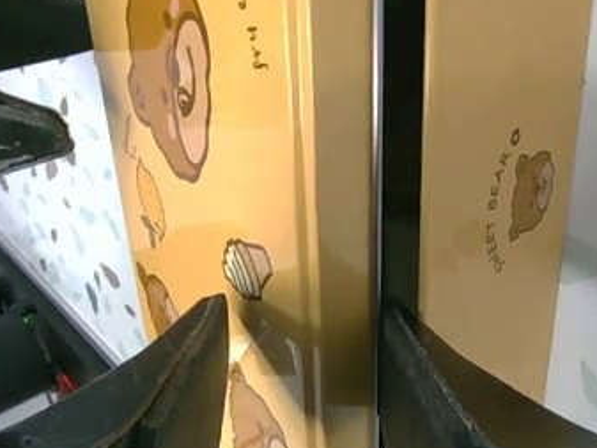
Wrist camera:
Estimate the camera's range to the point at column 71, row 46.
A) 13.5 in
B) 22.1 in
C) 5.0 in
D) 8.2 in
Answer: D)
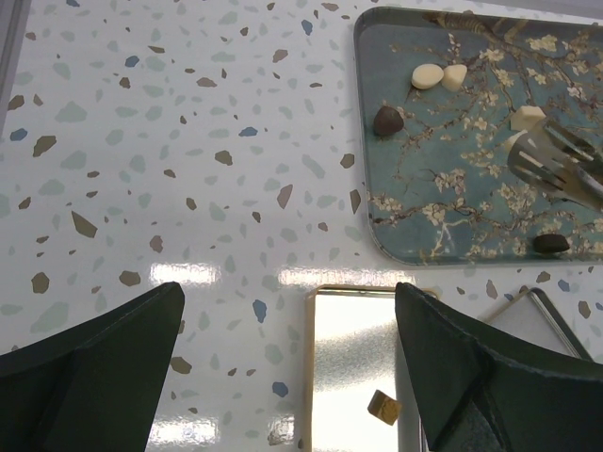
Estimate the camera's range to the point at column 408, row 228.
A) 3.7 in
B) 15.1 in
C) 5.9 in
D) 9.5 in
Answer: B)
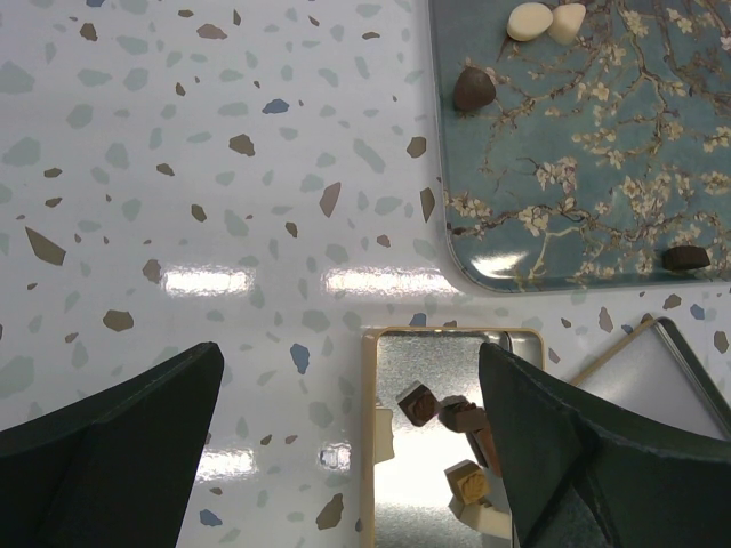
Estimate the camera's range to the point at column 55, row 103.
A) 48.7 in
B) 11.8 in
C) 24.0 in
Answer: B)
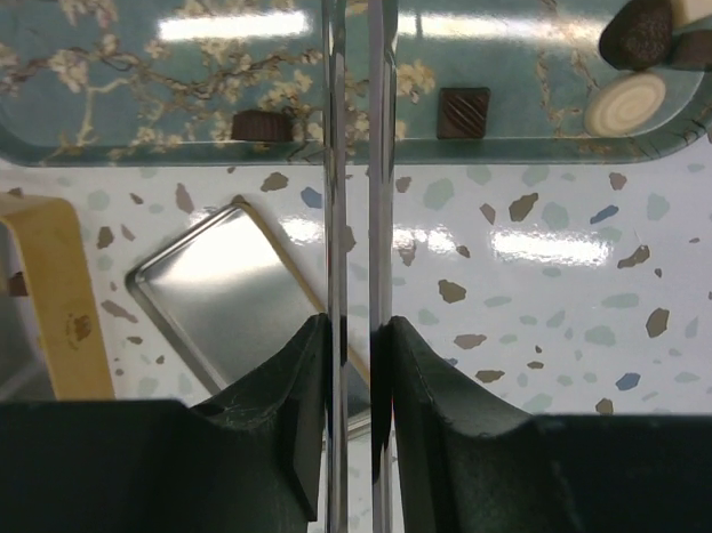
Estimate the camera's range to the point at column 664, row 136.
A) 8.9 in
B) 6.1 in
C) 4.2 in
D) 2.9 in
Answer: A)
